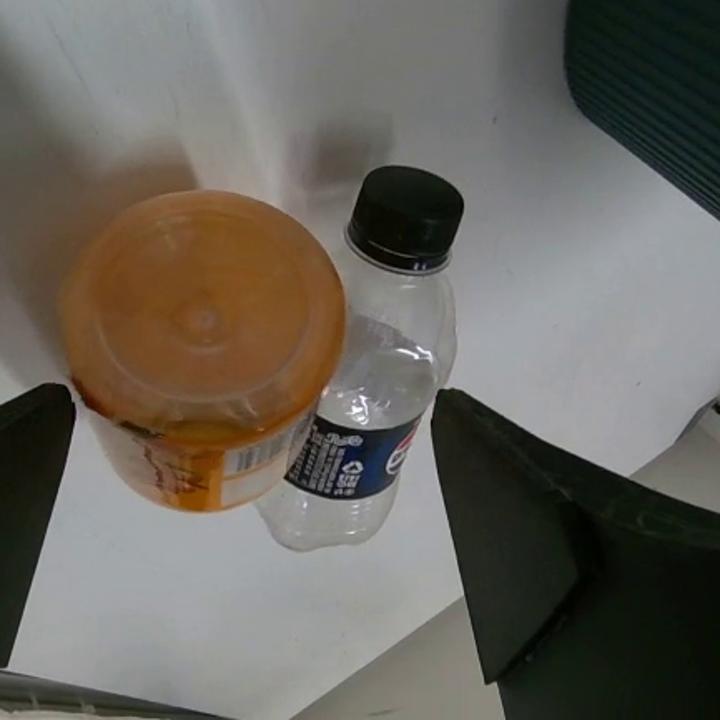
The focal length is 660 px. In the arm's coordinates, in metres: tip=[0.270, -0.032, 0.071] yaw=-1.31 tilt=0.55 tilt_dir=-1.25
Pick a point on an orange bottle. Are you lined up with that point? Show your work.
Orange bottle: pixel (202, 308)
Going straight down, the gripper lands at: (248, 400)
Gap right in the picture ≈ -0.002 m
Gap up in the picture ≈ 0.019 m
Picture right, in the arm's axes = (cos(yaw), sin(yaw)) = (cos(-1.31), sin(-1.31)) = (0.258, -0.966)
Picture up, in the arm's axes = (-sin(yaw), cos(yaw)) = (0.966, 0.258)
Move = gap right * picture right + gap up * picture up = -0.002 * (0.258, -0.966) + 0.019 * (0.966, 0.258) = (0.018, 0.007) m
Goal = tip + move = (0.270, -0.032) + (0.018, 0.007) = (0.288, -0.025) m
Distance to move = sqrt(0.018^2 + 0.007^2) = 0.019 m
Lined up (within 0.02 m)? 0.019 < 0.02, so yes
